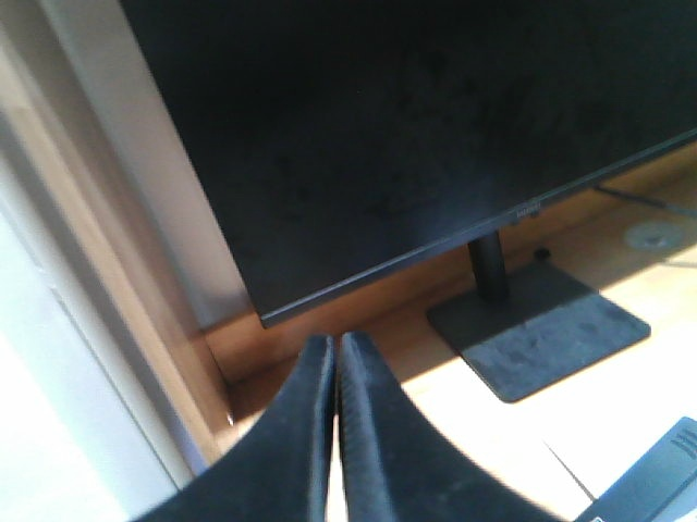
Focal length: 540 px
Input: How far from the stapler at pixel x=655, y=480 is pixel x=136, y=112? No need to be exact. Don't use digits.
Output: Fifty-three centimetres.
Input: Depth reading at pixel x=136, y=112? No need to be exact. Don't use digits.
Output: Fifty-five centimetres.
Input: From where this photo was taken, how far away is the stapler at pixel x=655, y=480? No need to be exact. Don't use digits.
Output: Thirty-four centimetres.
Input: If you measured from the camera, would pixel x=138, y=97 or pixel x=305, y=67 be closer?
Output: Pixel x=305, y=67.
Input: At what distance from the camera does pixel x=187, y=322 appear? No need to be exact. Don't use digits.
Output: Fifty-five centimetres.
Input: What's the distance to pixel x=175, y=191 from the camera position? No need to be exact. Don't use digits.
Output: Sixty centimetres.
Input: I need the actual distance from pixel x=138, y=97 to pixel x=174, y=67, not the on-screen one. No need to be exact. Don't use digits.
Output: Eighteen centimetres.
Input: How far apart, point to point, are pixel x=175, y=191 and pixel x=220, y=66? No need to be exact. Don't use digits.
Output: Twenty-three centimetres.
